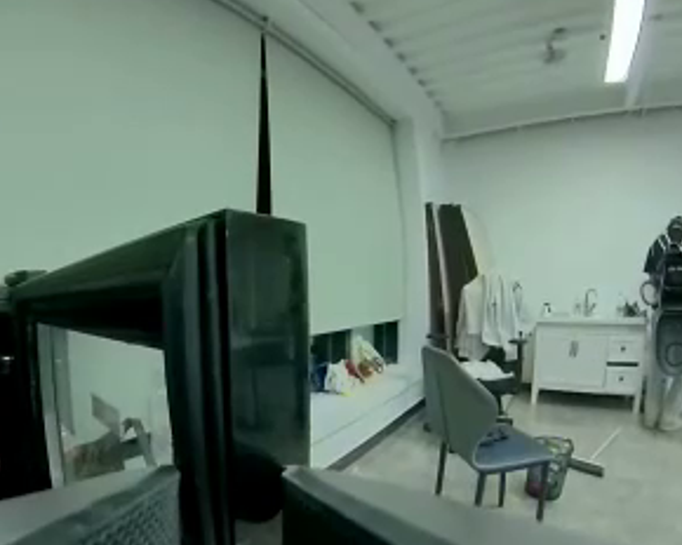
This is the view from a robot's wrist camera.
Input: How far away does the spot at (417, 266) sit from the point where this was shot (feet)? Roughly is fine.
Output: 11ft
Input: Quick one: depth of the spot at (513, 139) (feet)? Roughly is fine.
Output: 12ft
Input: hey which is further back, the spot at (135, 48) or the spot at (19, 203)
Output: The spot at (135, 48)
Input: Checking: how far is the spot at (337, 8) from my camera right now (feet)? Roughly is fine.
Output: 7ft
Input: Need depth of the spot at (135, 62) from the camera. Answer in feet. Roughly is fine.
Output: 4ft
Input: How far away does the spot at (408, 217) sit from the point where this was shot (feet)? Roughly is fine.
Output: 11ft
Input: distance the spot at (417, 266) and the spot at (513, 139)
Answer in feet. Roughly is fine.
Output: 6ft
